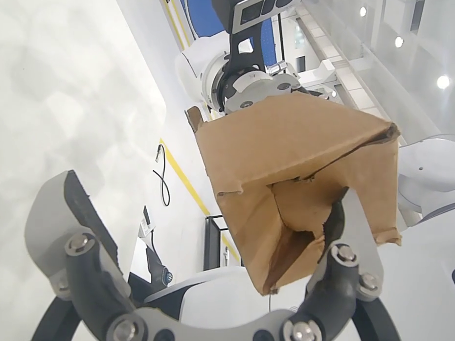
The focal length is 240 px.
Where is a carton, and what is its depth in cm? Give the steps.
Position in the image: (298, 148)
Edge pixels: (218, 205), (398, 144)
Apparent size = √((398 − 218)² + (205 − 144)²) = 190 px
Real size ≈ 8.0 cm
Distance = focal length × real size ÷ apparent size = 240 × 8.0 ÷ 190 = 10.1 cm
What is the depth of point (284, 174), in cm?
10.3
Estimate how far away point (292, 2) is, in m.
0.173
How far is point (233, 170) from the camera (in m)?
0.107
